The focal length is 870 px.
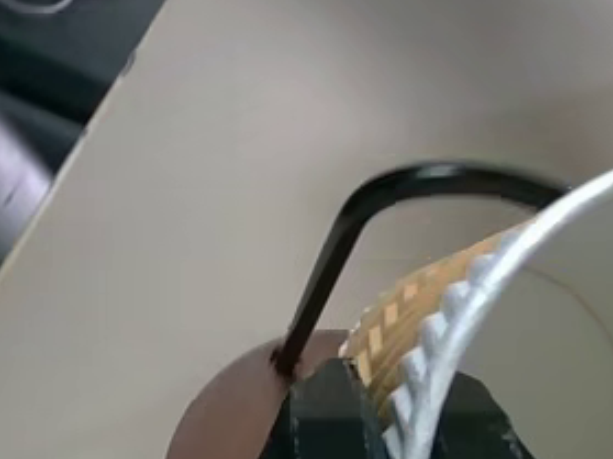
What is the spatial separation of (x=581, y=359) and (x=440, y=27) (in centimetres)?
21.4

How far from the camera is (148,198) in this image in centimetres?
28.6

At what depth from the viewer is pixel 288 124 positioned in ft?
1.01

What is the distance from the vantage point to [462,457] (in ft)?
0.23

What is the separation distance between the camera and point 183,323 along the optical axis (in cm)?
26.9

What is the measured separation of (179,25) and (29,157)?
188mm

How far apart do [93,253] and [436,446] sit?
218mm

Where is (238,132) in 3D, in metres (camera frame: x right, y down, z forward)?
(-0.024, -0.033, 0.302)

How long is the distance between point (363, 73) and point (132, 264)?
0.11m

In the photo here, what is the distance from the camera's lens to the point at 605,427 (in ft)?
0.49

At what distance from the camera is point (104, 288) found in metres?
0.27

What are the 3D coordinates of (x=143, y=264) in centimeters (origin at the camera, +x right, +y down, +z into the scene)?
(-5.2, 1.1, 27.6)

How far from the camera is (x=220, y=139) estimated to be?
300 mm

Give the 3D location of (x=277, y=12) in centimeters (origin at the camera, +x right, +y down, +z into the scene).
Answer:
(-1.1, -8.0, 32.5)

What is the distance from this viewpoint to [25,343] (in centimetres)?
25.9

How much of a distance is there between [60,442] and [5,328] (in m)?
0.04

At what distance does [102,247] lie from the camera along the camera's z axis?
0.905 feet

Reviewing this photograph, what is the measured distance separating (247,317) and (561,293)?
15.0 cm
